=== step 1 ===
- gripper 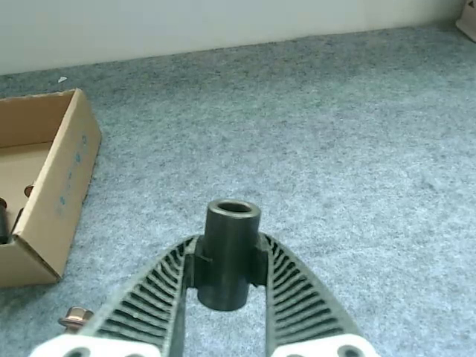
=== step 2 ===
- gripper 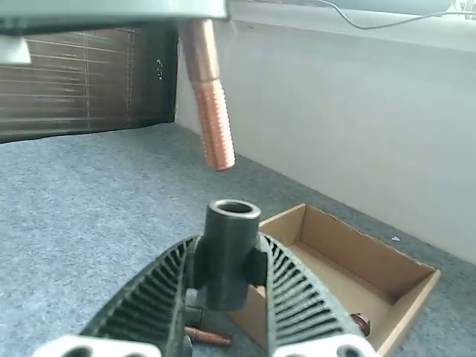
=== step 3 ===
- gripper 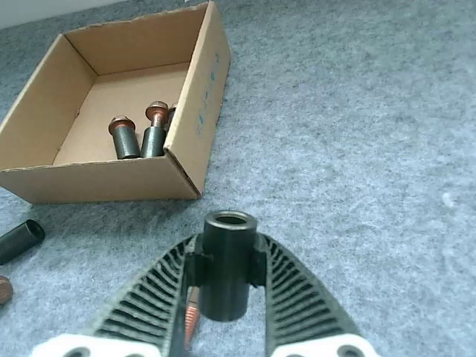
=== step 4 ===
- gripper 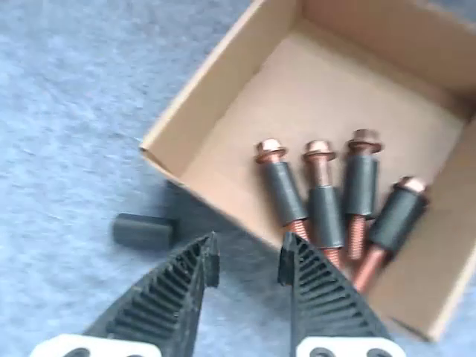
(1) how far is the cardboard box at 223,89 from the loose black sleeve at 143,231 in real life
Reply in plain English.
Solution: ~9.4cm
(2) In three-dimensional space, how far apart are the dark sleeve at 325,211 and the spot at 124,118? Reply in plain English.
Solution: Around 14.5cm, point to point.
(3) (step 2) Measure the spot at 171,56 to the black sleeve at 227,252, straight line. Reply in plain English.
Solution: My estimate is 70.5cm.
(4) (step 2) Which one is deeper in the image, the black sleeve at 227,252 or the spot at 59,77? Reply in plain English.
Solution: The spot at 59,77 is the more distant one.
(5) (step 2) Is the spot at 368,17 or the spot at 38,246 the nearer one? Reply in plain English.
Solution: Pretty sure it's the spot at 38,246.
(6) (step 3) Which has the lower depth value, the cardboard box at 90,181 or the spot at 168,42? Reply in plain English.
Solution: Closer: the cardboard box at 90,181
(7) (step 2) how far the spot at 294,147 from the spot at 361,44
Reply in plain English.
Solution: Straight line: 18.8cm.
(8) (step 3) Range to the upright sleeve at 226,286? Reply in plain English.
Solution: Close to 11.2cm.
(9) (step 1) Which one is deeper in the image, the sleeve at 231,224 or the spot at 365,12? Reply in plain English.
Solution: I'd go with the spot at 365,12.
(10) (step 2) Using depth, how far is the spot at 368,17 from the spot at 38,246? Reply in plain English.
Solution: Approximately 44.8cm.
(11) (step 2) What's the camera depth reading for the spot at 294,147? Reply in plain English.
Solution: About 57.1cm.
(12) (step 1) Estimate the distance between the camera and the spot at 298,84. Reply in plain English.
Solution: Roughly 36.1cm.
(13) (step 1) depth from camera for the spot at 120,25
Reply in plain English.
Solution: Roughly 39.6cm from the viewpoint.
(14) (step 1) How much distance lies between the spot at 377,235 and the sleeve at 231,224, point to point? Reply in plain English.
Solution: Around 15.9cm, point to point.
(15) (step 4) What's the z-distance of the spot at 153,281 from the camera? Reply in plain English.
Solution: Roughly 9.4cm from the viewpoint.
